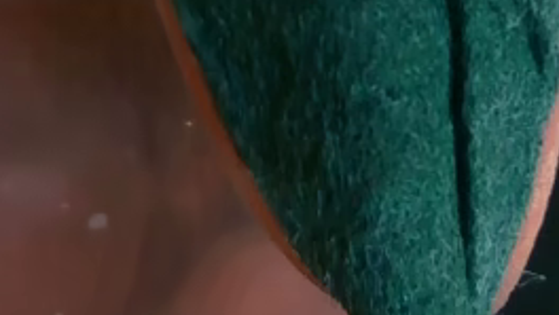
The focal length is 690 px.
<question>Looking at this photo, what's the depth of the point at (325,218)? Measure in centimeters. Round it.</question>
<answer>Depth: 6 centimeters.</answer>
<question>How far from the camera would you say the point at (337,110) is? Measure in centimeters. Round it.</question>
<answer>6 centimeters or so.</answer>
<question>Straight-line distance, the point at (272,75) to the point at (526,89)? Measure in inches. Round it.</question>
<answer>Estimated: 1 inch.</answer>
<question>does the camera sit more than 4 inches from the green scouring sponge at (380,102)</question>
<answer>no</answer>
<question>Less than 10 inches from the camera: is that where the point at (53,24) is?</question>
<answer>yes</answer>
